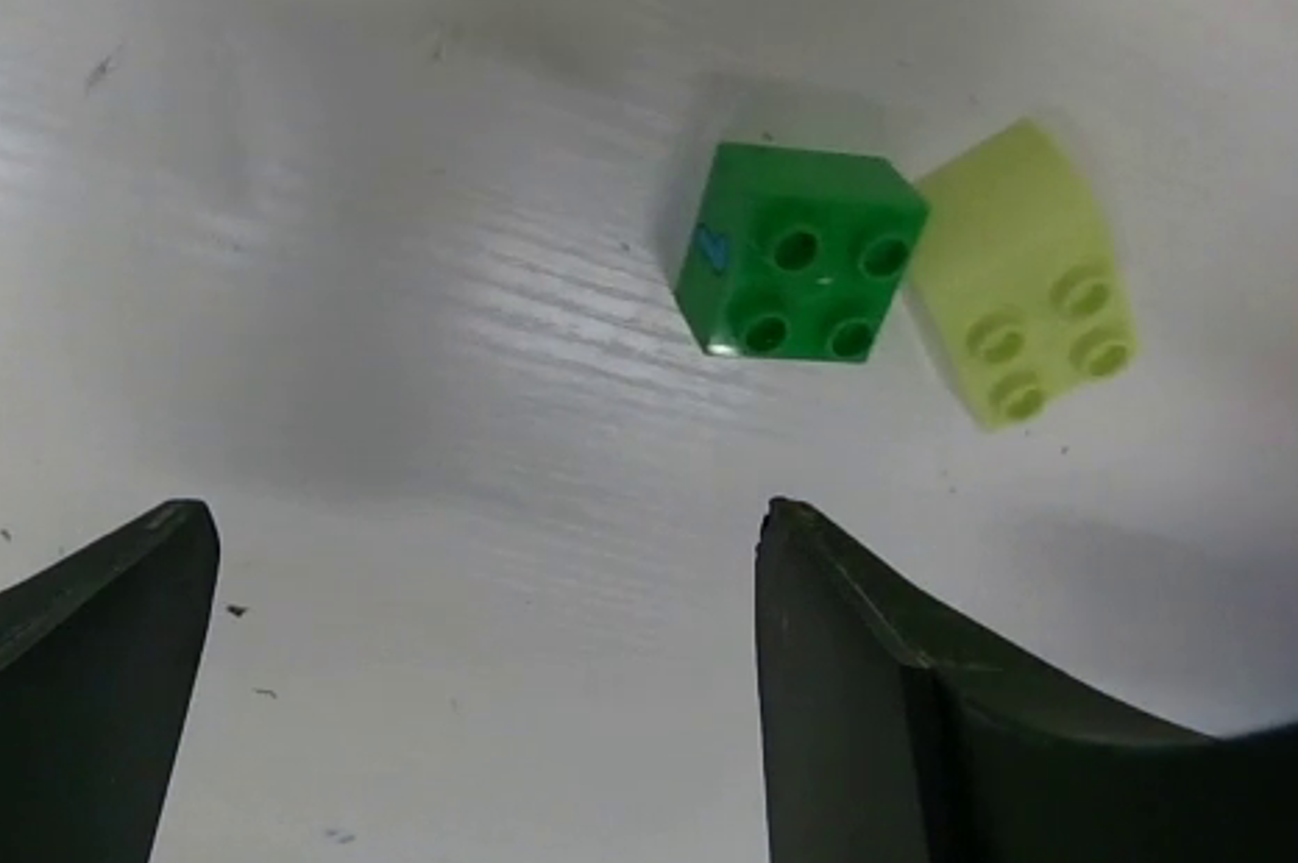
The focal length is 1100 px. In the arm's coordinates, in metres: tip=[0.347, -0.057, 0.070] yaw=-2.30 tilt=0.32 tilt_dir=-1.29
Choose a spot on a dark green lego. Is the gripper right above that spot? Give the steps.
Dark green lego: at (803, 240)
Going straight down, the gripper lands at: (403, 319)
Offset right in the picture: about 0.063 m
Offset up in the picture: about 0.021 m
Picture right, in the arm's axes = (cos(yaw), sin(yaw)) = (cos(-2.30), sin(-2.30)) = (-0.666, -0.746)
Picture up, in the arm's axes = (-sin(yaw), cos(yaw)) = (0.746, -0.666)
Move = offset right * picture right + offset up * picture up = 0.063 * (-0.666, -0.746) + 0.021 * (0.746, -0.666) = (-0.026, -0.061) m
New position = tip + move = (0.347, -0.057) + (-0.026, -0.061) = (0.321, -0.118) m
Distance to move = sqrt((-0.026)^2 + (-0.061)^2) = 0.066 m
Lined up (within 0.02 m)? 0.066 >= 0.02, so no
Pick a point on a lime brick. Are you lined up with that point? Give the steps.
Lime brick: at (1012, 268)
Going straight down, the gripper lands at: (403, 319)
Offset right in the picture: about 0.103 m
Offset up in the picture: about 0.012 m
Picture right, in the arm's axes = (cos(yaw), sin(yaw)) = (cos(-2.30), sin(-2.30)) = (-0.666, -0.746)
Picture up, in the arm's axes = (-sin(yaw), cos(yaw)) = (0.746, -0.666)
Move = offset right * picture right + offset up * picture up = 0.103 * (-0.666, -0.746) + 0.012 * (0.746, -0.666) = (-0.060, -0.085) m
New position = tip + move = (0.347, -0.057) + (-0.060, -0.085) = (0.287, -0.142) m
Distance to move = sqrt((-0.060)^2 + (-0.085)^2) = 0.104 m
Lined up (within 0.02 m)? 0.104 >= 0.02, so no
